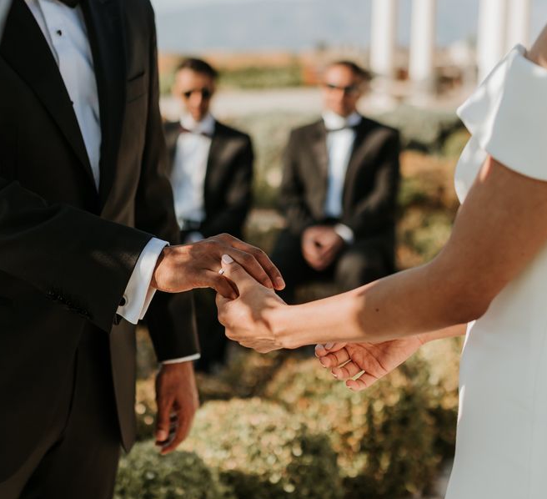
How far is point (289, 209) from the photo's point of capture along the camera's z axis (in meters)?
7.37

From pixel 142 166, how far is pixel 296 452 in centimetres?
164

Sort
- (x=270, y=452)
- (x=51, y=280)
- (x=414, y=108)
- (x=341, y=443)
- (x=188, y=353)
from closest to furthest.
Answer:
1. (x=51, y=280)
2. (x=188, y=353)
3. (x=270, y=452)
4. (x=341, y=443)
5. (x=414, y=108)

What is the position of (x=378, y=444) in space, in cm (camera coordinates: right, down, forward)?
(53, 98, 469)

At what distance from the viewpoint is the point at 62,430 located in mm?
2443

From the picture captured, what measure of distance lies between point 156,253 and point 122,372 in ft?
1.47

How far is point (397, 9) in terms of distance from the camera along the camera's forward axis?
24.0m

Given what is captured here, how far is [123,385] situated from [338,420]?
222cm

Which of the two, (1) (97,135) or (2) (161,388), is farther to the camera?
(2) (161,388)

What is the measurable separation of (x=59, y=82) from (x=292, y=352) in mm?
4111

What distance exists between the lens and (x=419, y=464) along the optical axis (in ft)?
16.1

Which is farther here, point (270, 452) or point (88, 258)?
point (270, 452)

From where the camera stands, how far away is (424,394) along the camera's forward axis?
509 centimetres

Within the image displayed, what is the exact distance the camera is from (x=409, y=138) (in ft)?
49.5

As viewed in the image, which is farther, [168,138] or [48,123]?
[168,138]

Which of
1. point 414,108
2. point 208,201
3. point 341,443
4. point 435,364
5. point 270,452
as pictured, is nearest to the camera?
point 270,452

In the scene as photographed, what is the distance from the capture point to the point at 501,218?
1.66 m

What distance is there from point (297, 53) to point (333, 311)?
4169 cm

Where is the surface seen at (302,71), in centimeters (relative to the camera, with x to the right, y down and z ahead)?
(112, -695, 3619)

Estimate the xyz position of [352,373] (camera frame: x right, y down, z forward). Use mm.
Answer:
(208, 327, 2463)

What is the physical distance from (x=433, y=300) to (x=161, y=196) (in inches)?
46.2

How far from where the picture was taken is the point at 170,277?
7.48ft

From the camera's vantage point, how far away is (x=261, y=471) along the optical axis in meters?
3.74
